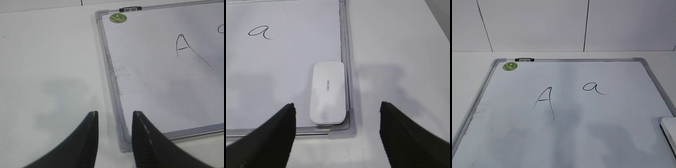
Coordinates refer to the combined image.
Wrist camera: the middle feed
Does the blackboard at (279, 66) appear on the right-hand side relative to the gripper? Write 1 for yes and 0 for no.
0
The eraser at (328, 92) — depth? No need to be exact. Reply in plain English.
The estimated depth of the eraser at (328, 92) from the camera is 31 cm.
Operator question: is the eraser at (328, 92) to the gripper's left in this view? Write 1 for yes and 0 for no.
1
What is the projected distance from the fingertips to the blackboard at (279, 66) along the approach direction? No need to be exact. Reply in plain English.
The along-axis distance from the fingertips to the blackboard at (279, 66) works out to 26 cm.
